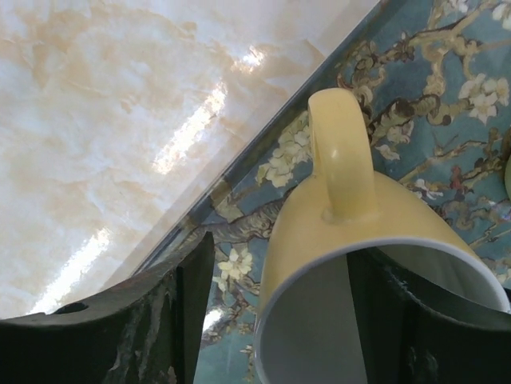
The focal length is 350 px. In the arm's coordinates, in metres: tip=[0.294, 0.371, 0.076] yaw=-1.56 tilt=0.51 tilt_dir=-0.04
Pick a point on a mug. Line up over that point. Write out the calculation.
Mug: at (350, 211)
Spot straight below the gripper: (279, 197)
Offset right in the image ≈ 0.019 m
Offset up in the image ≈ 0.033 m, after correcting for the viewing angle (in raw pixels, the point is below the landing spot)
Image right, in the arm's axes = (cos(yaw), sin(yaw)) = (cos(-1.56), sin(-1.56)) = (0.011, -1.000)
Image up, in the arm's axes = (-sin(yaw), cos(yaw)) = (1.000, 0.011)
Move = offset right × image right + offset up × image up = 0.019 × (0.011, -1.000) + 0.033 × (1.000, 0.011) = (0.033, -0.019) m
Target = tip + move = (0.294, 0.371) + (0.033, -0.019) = (0.327, 0.352) m
Distance to move = √(0.033² + (-0.019)²) = 0.038 m
Lined up to begin with (within 0.02 m)? 0.038 ≥ 0.02, so no
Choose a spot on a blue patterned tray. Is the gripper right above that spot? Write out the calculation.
Blue patterned tray: at (460, 70)
Spot straight below the gripper: (279, 197)
Offset right in the image ≈ 0.091 m
Offset up in the image ≈ 0.071 m
Image right, in the arm's axes = (cos(yaw), sin(yaw)) = (cos(-1.56), sin(-1.56)) = (0.011, -1.000)
Image up, in the arm's axes = (-sin(yaw), cos(yaw)) = (1.000, 0.011)
Move = offset right × image right + offset up × image up = 0.091 × (0.011, -1.000) + 0.071 × (1.000, 0.011) = (0.072, -0.090) m
Target = tip + move = (0.294, 0.371) + (0.072, -0.090) = (0.366, 0.281) m
Distance to move = √(0.072² + (-0.090)²) = 0.115 m
Lined up (within 0.02 m)? 0.115 ≥ 0.02, so no
